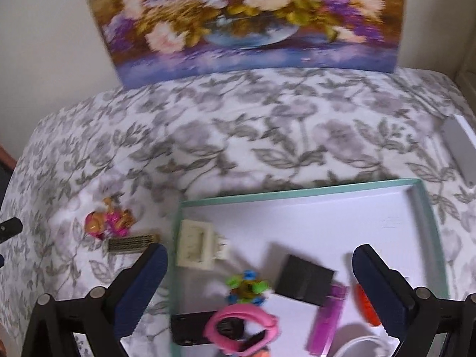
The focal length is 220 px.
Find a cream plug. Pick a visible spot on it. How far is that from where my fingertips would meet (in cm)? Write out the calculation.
Where the fingertips would meet: pixel (259, 241), depth ≈ 12.9 cm
Cream plug: pixel (196, 247), depth ≈ 21.9 cm
Forward = object depth - fingertip depth = 21.9 - 12.9 = 9.0 cm
Right of the fingertips ≈ -6.5 cm
Down from the fingertips ≈ 3.4 cm
Straight-line distance = √(forward² + right² + down²) = √(9.0² + (-6.5)² + 3.4²) = 11.6 cm
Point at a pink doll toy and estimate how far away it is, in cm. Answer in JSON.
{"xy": [111, 221], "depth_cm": 24.8}
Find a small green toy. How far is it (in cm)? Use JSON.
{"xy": [249, 287], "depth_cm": 18.3}
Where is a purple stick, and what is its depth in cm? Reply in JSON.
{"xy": [329, 320], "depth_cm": 18.1}
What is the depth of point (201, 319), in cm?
17.8
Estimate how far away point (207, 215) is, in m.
0.258
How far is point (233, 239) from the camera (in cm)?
24.2
